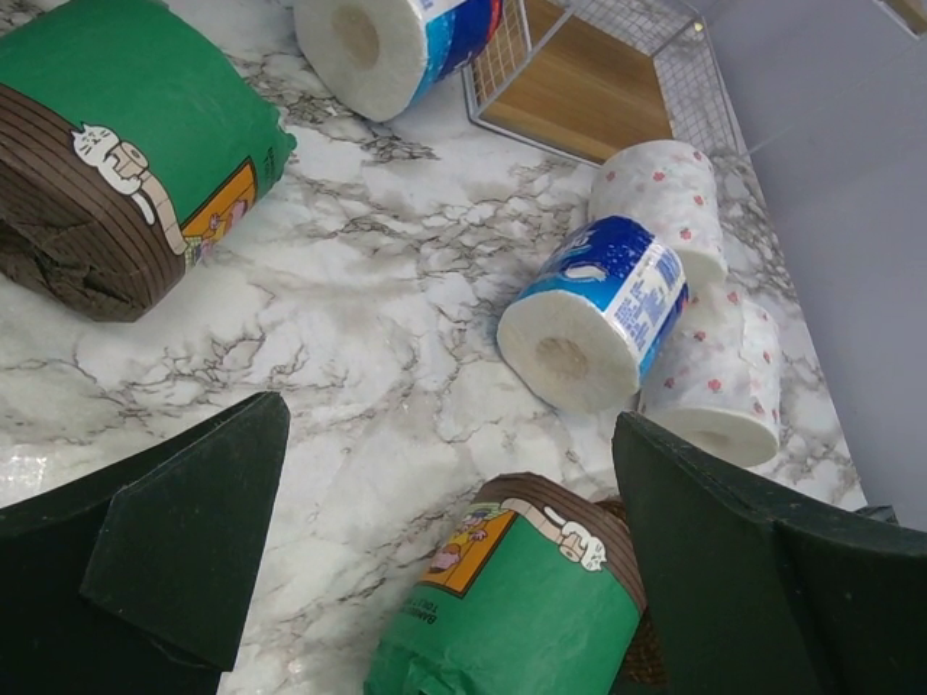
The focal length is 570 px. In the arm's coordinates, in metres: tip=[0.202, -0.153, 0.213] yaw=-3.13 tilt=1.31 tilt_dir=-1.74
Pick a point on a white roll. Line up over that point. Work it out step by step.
White roll: pixel (378, 51)
Going straight down, the gripper lands at: (249, 506)
Offset right in the picture ≈ 0.025 m
Offset up in the picture ≈ 0.289 m
Picture right, in the arm's axes = (cos(yaw), sin(yaw)) = (cos(-3.13), sin(-3.13)) = (-1.000, -0.012)
Picture up, in the arm's axes = (-sin(yaw), cos(yaw)) = (0.012, -1.000)
Move = offset right × picture right + offset up × picture up = 0.025 × (-1.000, -0.012) + 0.289 × (0.012, -1.000) = (-0.022, -0.289) m
Goal = tip + move = (0.202, -0.153) + (-0.022, -0.289) = (0.180, -0.442) m
Length of the move = √((-0.022)² + (-0.289)²) = 0.290 m
Already lined up (within 0.02 m)? 0.290 ≥ 0.02, so no
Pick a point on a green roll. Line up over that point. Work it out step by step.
Green roll: pixel (526, 604)
Going straight down, the gripper lands at: (249, 506)
Offset right in the picture ≈ 0.113 m
Offset up in the picture ≈ -0.048 m
Picture right, in the arm's axes = (cos(yaw), sin(yaw)) = (cos(-3.13), sin(-3.13)) = (-1.000, -0.012)
Picture up, in the arm's axes = (-sin(yaw), cos(yaw)) = (0.012, -1.000)
Move = offset right × picture right + offset up × picture up = 0.113 × (-1.000, -0.012) + (-0.048) × (0.012, -1.000) = (-0.114, 0.047) m
Goal = tip + move = (0.202, -0.153) + (-0.114, 0.047) = (0.088, -0.106) m
Length of the move = √((-0.114)² + 0.047²) = 0.123 m
Already lined up (within 0.02 m)? 0.123 ≥ 0.02, so no
